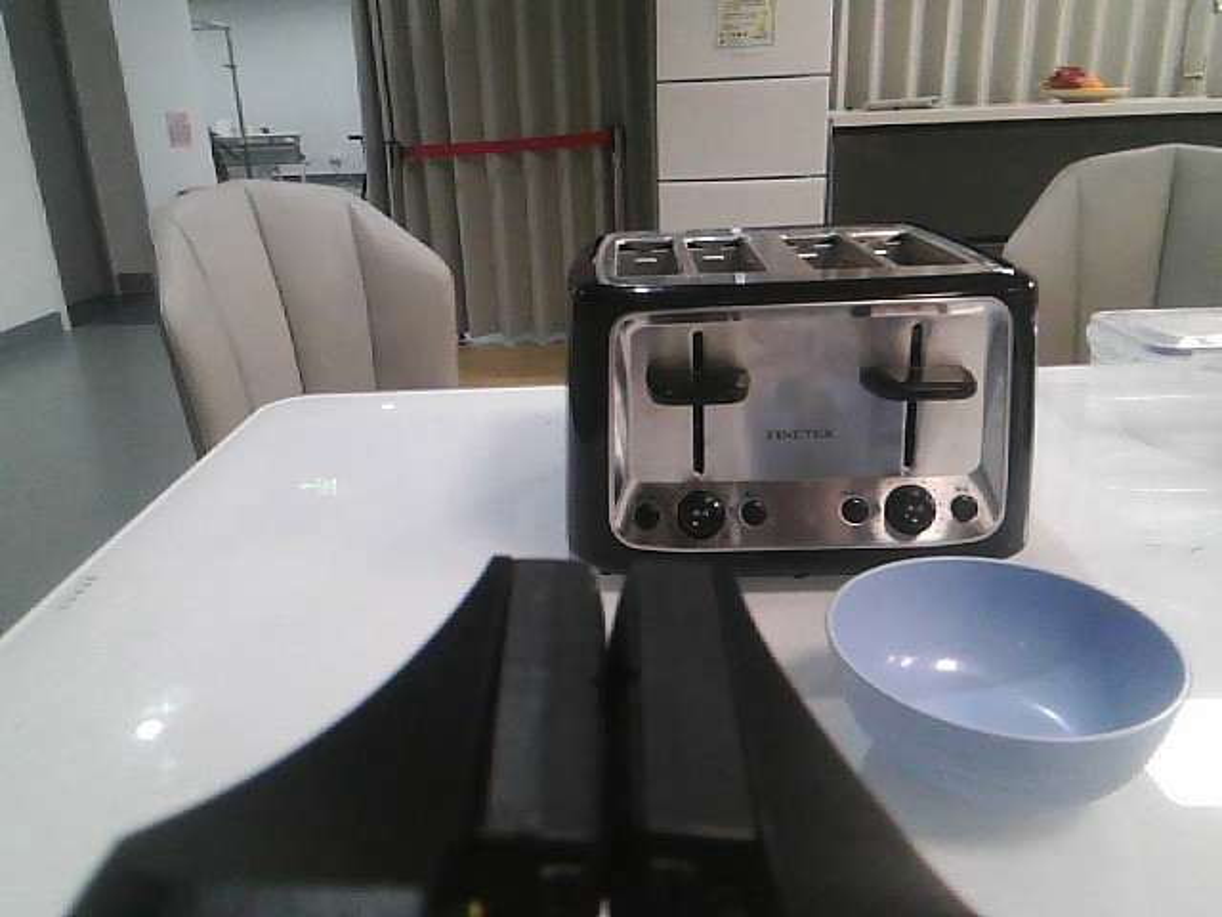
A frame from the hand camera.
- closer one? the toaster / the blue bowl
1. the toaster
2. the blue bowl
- 2. the blue bowl
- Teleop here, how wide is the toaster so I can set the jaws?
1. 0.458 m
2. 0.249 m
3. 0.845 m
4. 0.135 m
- 2. 0.249 m
